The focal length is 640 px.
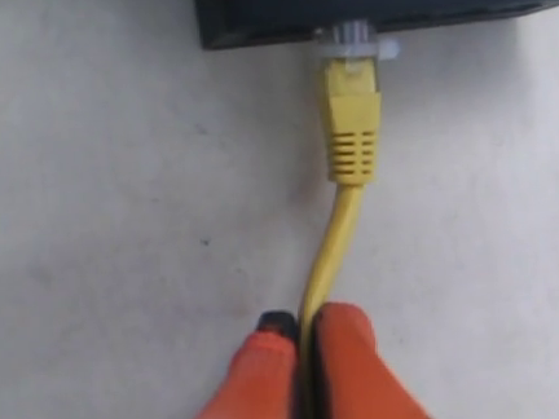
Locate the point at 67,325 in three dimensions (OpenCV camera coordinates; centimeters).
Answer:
(-4.2, 2.3, 12.9)

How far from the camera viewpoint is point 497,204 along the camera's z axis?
0.158 m

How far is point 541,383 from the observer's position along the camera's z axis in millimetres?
168

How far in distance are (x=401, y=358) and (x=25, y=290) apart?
0.281ft

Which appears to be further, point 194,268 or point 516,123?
point 516,123

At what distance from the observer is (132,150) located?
0.129 metres

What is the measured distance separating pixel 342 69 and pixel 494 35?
0.061 metres

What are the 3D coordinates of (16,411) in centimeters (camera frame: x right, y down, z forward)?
(-5.1, 3.9, 12.8)

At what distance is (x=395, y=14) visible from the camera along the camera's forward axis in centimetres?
11.2

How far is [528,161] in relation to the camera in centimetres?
16.0

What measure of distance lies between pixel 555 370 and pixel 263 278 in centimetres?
8.6

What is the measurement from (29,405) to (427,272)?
0.091m

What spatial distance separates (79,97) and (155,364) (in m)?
0.056

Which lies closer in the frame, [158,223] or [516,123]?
[158,223]

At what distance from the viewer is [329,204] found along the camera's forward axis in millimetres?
143

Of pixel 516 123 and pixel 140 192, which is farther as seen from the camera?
pixel 516 123

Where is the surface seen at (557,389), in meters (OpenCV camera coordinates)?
(0.074, 0.048, 0.170)

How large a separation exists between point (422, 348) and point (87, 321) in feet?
0.256

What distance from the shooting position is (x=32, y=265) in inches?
4.93

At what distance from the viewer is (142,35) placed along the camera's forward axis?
0.418ft

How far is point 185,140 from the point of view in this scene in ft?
0.434
